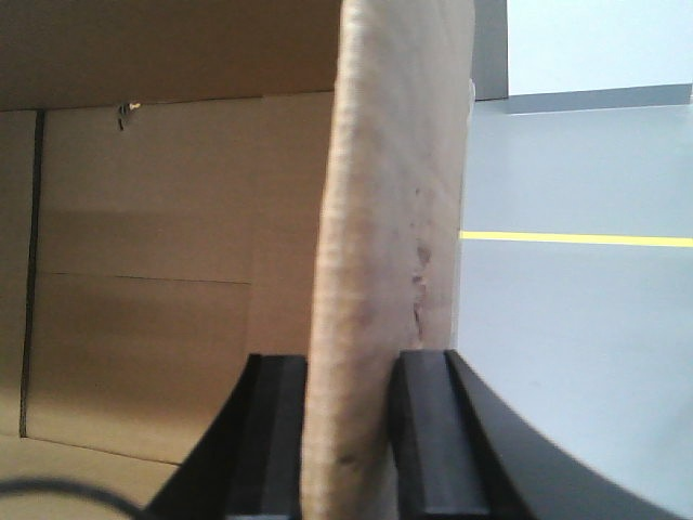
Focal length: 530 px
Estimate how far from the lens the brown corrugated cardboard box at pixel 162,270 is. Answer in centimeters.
39.4 centimeters
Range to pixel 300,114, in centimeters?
35.0 centimeters
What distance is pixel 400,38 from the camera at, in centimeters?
10.3 centimeters
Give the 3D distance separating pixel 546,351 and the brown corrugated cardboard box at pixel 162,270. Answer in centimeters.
105.4 centimeters
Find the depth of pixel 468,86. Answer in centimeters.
22.1 centimeters
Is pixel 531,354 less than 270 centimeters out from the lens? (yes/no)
Yes
